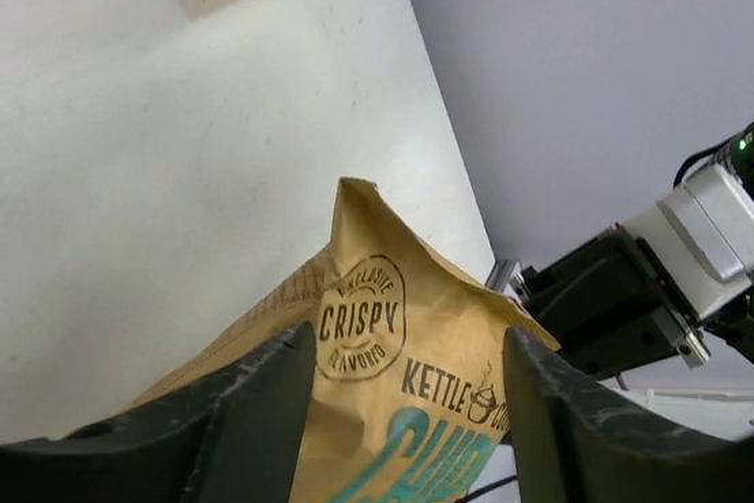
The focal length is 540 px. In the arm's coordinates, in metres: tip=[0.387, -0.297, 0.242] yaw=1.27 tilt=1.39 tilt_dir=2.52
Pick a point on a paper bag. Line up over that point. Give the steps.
Paper bag: pixel (428, 367)
Where the gripper would land: (29, 380)
Gap right in the image ≈ 0.041 m
Gap up in the image ≈ -0.001 m
Image right, in the arm's axes = (cos(yaw), sin(yaw)) = (cos(1.27), sin(1.27)) = (0.296, 0.955)
Image up, in the arm's axes = (-sin(yaw), cos(yaw)) = (-0.955, 0.296)
Move = gap right * image right + gap up * image up = 0.041 * (0.296, 0.955) + (-0.001) * (-0.955, 0.296) = (0.013, 0.039) m
Goal = tip + move = (0.387, -0.297) + (0.013, 0.039) = (0.400, -0.258) m
Distance to move = sqrt(0.013^2 + 0.039^2) = 0.041 m
Already lined up (within 0.02 m)? 0.041 >= 0.02, so no
